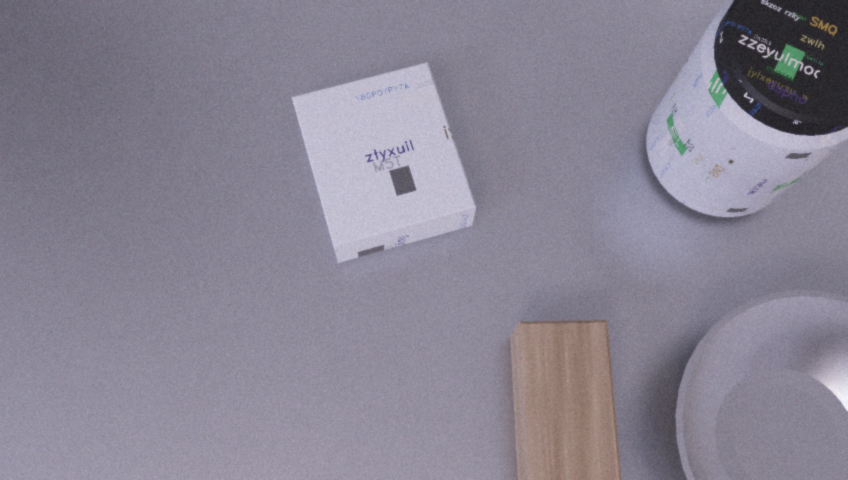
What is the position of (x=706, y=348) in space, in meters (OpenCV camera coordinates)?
(0.126, 0.048, 0.377)

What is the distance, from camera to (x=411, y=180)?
1.328 feet

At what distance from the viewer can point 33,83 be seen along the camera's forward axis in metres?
0.45

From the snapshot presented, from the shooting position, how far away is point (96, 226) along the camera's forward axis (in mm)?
426

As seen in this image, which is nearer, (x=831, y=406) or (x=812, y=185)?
(x=831, y=406)

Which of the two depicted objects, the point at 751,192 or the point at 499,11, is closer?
the point at 751,192

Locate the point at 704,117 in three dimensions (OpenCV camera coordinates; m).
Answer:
(0.121, -0.053, 0.365)

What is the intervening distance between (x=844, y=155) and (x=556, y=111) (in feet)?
0.50

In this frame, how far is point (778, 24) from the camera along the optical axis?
0.34 m

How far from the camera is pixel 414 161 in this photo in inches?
16.05

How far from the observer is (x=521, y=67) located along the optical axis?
45.7 cm

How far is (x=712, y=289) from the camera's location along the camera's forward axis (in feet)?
1.39

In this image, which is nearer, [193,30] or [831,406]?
[831,406]

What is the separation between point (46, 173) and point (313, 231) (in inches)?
5.57

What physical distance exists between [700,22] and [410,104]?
6.94 inches

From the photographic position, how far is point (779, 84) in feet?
1.09

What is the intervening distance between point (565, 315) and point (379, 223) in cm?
10.3
